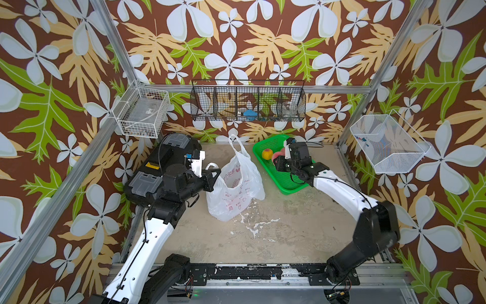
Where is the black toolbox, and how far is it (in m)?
(176, 147), 0.969 m
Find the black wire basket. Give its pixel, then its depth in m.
(225, 100), 0.987 m
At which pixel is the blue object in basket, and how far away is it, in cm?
(250, 115), 96.6 cm
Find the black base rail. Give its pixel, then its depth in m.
(315, 274), 0.755 m
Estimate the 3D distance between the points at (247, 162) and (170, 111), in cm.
57.3
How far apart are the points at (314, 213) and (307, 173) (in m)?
0.399
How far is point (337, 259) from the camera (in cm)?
63.2
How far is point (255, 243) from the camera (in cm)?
84.1
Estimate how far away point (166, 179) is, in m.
0.511
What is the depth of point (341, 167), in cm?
113.2
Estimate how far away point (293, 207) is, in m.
0.953
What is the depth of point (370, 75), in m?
0.919
